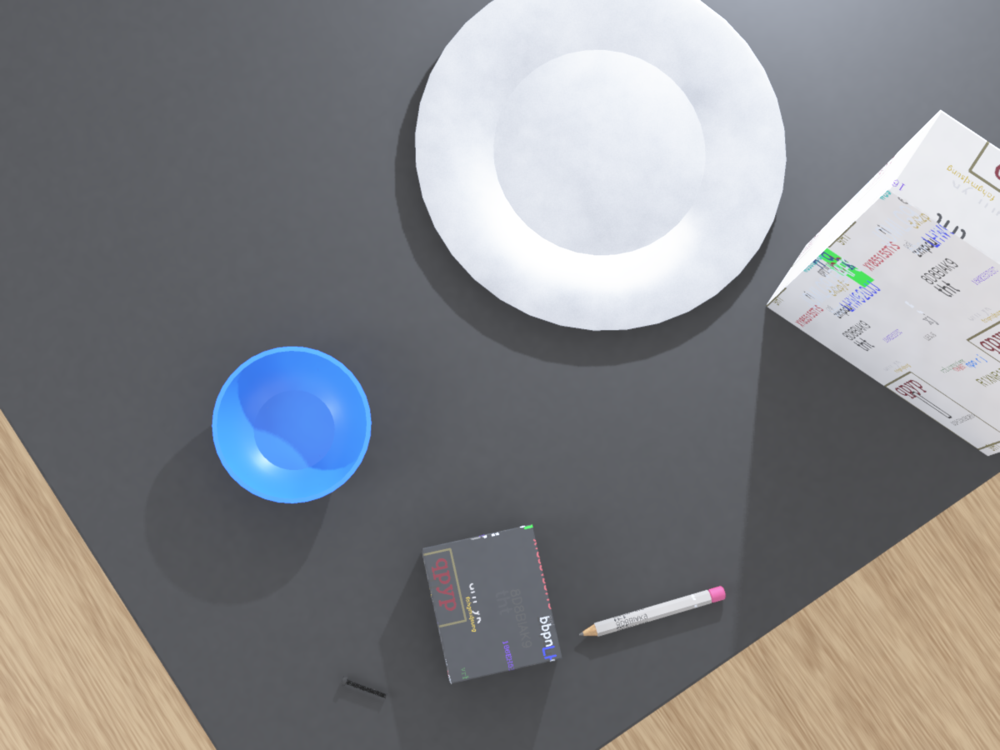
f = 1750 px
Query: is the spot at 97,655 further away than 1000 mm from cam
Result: yes
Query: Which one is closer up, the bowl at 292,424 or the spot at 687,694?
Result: the bowl at 292,424
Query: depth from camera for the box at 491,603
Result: 1160 mm
